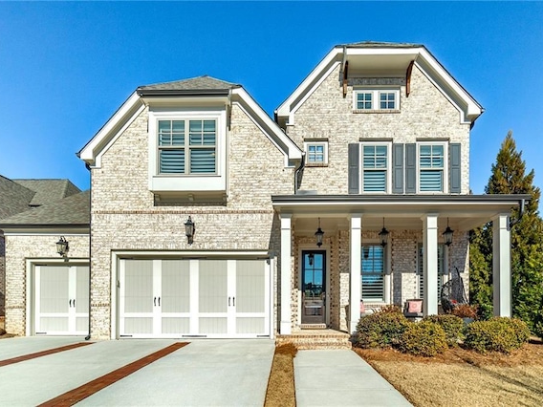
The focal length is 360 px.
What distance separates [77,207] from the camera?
1262 centimetres

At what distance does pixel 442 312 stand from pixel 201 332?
7.65 metres

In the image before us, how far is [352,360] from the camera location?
7980mm

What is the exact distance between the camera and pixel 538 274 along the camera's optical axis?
34.9ft

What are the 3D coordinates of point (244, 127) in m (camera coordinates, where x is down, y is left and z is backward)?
(-2.36, 0.85, -11.06)

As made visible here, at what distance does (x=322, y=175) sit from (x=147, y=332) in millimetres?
7557

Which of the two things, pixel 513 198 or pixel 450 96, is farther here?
pixel 450 96

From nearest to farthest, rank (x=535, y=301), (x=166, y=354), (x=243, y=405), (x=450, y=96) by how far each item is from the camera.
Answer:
(x=243, y=405), (x=166, y=354), (x=535, y=301), (x=450, y=96)

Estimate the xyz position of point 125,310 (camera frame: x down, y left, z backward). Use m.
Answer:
(3.24, 4.43, -10.79)

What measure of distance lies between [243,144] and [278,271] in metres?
4.03

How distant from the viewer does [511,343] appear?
874 centimetres

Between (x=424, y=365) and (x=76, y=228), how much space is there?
10697 mm

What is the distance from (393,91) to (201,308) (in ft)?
32.1

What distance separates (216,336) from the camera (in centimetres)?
1069

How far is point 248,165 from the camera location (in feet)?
35.9

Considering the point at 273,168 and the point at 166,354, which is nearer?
the point at 166,354

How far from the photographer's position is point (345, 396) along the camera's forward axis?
566cm

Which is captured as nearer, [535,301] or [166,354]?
[166,354]

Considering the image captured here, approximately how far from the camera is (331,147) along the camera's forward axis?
12.5 metres

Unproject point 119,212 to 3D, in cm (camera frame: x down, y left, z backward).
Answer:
(28, 462, -1082)

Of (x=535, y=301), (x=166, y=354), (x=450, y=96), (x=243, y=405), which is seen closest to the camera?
(x=243, y=405)

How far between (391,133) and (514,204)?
4.38 meters

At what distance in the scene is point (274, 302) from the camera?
10.6 metres
